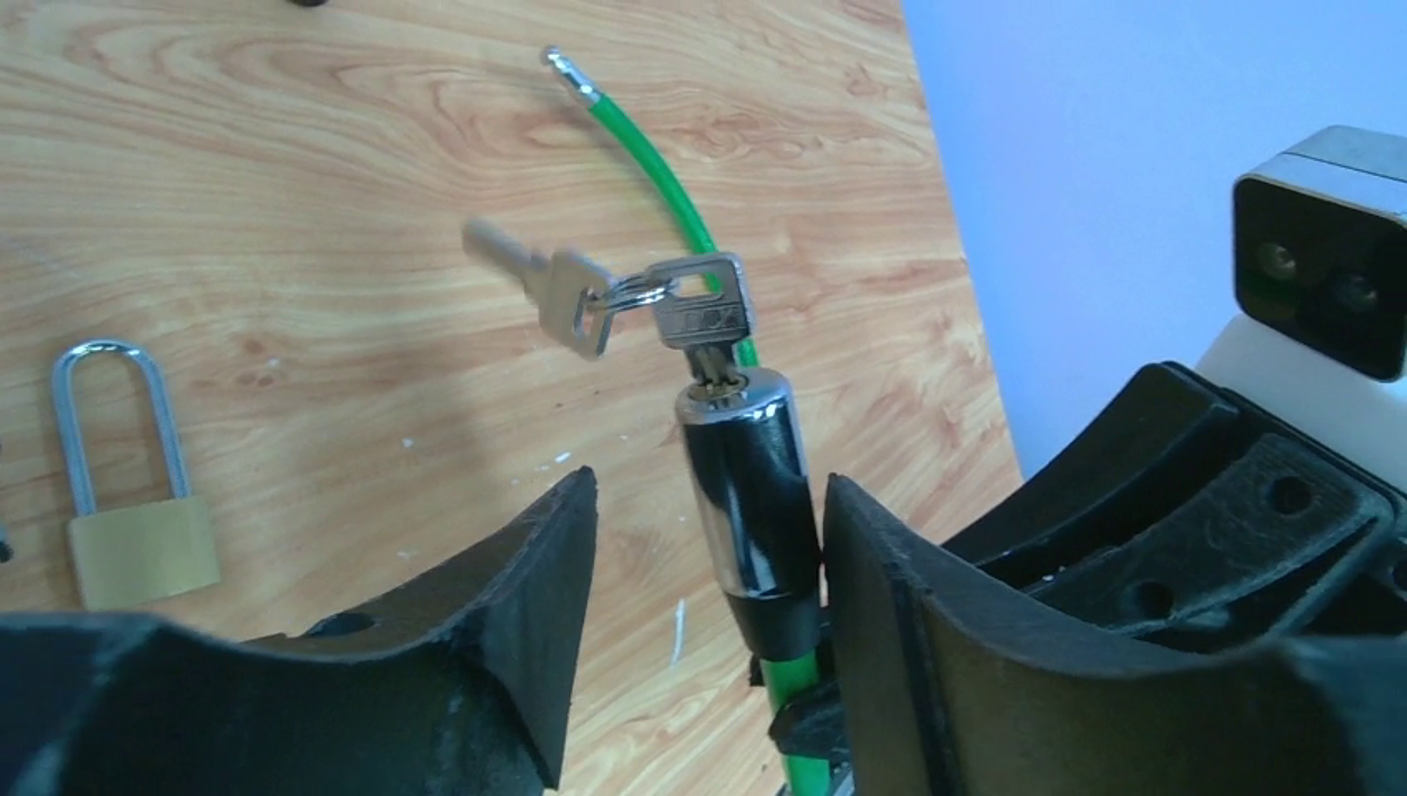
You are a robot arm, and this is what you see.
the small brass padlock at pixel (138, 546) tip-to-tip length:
0.072 meters.
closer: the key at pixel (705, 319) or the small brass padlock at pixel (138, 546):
The key.
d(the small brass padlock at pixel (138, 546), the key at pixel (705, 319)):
0.173 meters.
